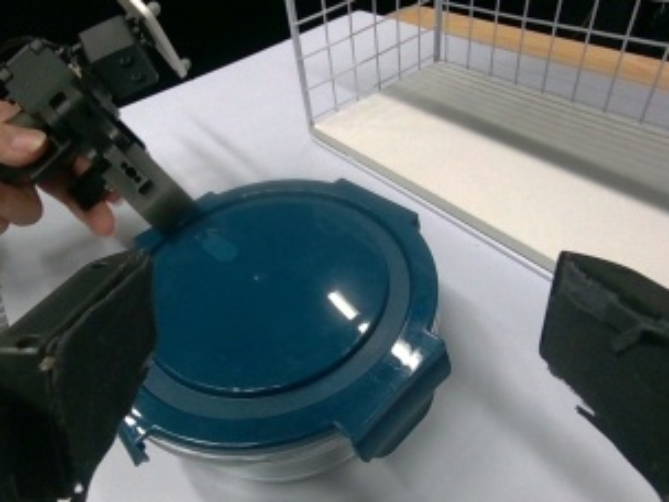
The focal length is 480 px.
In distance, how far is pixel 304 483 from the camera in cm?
20.6

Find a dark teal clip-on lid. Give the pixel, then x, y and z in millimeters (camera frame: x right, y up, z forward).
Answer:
(276, 287), at (-25, -15, 197)

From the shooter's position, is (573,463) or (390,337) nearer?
(390,337)

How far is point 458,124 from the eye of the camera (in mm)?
377

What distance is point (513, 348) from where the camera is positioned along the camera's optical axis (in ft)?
0.805

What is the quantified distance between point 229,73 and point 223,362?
44.0 centimetres

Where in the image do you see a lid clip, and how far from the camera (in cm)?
(403, 404), 16.2 cm

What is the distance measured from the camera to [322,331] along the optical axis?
0.589 feet

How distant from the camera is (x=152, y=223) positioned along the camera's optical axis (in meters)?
0.225

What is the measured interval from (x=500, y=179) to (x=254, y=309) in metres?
0.206

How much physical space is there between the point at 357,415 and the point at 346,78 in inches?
15.89

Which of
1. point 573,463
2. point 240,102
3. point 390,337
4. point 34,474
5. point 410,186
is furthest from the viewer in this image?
point 240,102

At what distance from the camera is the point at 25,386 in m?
0.061

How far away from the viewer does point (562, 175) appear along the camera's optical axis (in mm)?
319

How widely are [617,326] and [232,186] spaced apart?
333 mm

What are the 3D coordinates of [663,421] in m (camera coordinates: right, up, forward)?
(0.044, -0.023, 0.066)

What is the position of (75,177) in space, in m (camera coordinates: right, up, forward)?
(-0.152, 0.043, 0.270)

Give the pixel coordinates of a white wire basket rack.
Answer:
(494,89)

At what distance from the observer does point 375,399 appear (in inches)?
6.24

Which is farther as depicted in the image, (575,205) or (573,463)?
(575,205)
